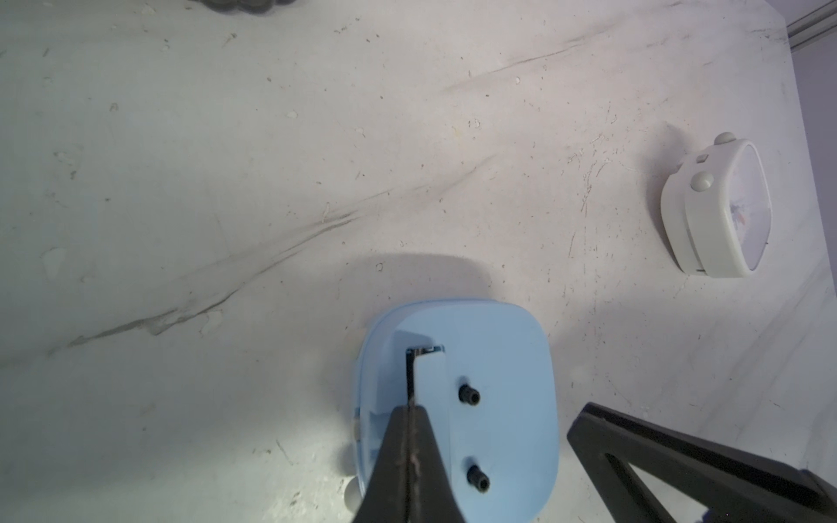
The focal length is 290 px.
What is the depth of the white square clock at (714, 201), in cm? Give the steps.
Physical size ≈ 9.7 cm
Edges: (703, 150), (731, 278)
Size in the image = √((731 − 703)² + (278 − 150)²) = 131 px
Depth = focal length × physical size / size in the image = 290 × 9.7 / 131 = 21.5 cm
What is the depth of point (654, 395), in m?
0.223
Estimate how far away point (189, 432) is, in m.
0.116
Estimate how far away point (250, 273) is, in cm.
13.0
